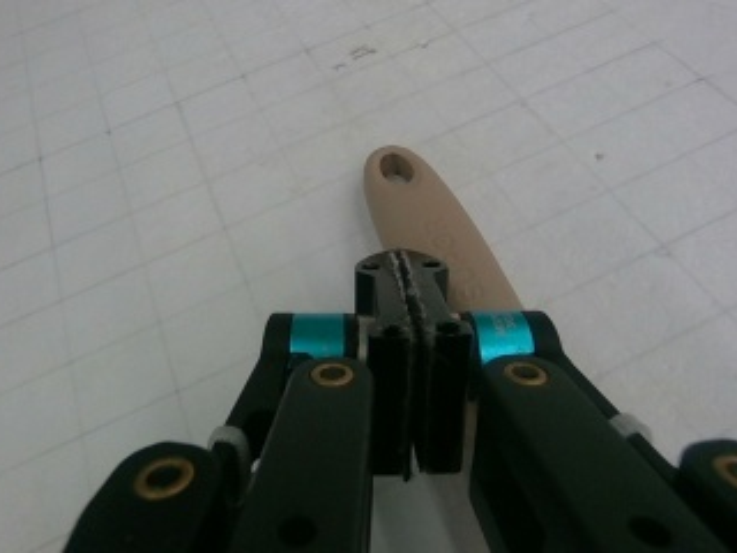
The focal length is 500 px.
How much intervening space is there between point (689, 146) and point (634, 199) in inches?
0.97

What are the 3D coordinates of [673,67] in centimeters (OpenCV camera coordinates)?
(9.1, -6.2, 15.2)

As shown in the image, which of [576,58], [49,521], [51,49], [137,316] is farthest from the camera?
[51,49]

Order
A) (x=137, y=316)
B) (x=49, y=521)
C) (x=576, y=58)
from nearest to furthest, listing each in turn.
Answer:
(x=49, y=521)
(x=137, y=316)
(x=576, y=58)

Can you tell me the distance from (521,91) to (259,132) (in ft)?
0.266

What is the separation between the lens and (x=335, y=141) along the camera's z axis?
0.150 m

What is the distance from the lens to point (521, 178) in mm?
137

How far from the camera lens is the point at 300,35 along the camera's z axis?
0.177 meters

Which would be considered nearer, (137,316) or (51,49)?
(137,316)

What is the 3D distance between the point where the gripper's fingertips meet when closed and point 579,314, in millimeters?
45

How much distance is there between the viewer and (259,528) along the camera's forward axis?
0.045 metres

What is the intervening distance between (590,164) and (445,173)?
0.126ft

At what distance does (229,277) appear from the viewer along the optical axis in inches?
5.11

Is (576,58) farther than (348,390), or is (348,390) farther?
(576,58)

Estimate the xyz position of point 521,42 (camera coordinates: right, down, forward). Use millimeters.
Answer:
(49, -76, 164)

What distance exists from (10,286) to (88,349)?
0.036 m

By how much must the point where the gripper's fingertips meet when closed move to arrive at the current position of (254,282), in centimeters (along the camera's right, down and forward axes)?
(-3.3, -0.5, 1.6)

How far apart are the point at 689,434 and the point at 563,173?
2.72 inches

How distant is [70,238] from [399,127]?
102mm

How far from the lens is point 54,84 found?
0.585 feet

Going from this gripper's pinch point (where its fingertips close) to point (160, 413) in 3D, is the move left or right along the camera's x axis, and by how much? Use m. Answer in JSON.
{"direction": "left", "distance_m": 0.052}

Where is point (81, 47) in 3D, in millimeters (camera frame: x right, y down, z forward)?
(-111, -89, 188)

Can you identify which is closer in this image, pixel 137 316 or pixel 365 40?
pixel 137 316

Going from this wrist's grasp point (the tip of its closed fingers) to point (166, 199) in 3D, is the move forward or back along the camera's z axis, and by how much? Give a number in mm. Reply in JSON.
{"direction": "forward", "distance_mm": 32}

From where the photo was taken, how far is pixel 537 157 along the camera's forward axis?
140mm

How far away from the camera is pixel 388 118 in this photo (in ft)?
0.500

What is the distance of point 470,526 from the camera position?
9.6 cm
